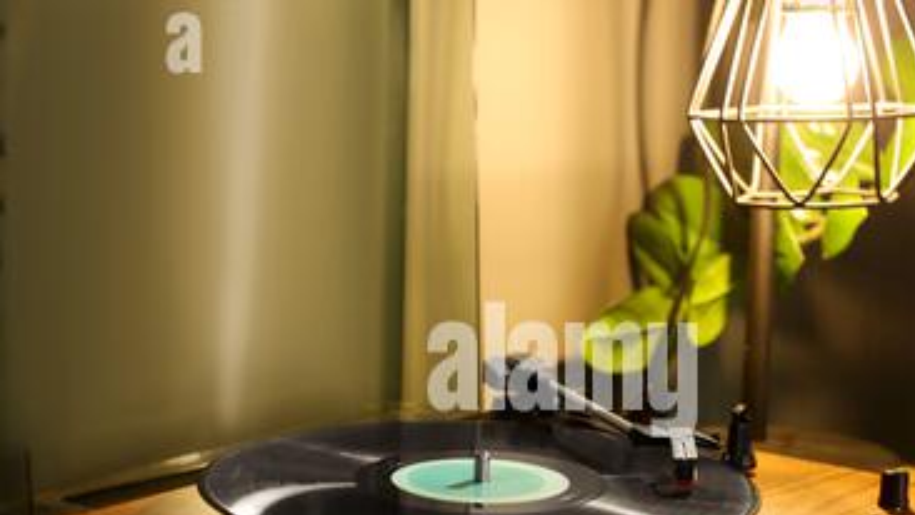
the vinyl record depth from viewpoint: 1.2 m
